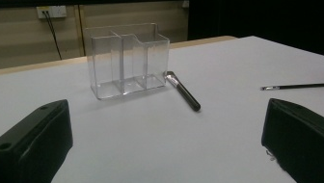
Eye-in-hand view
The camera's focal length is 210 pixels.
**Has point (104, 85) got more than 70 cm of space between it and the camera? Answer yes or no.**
no

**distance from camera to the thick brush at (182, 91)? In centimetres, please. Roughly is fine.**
36

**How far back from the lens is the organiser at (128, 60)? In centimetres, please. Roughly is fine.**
32

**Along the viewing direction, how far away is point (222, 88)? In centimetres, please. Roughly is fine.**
39

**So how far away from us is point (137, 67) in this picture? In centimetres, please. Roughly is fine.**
34

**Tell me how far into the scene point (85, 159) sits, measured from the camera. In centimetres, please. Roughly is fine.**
22

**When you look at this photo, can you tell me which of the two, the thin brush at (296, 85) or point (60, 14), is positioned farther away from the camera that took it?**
point (60, 14)

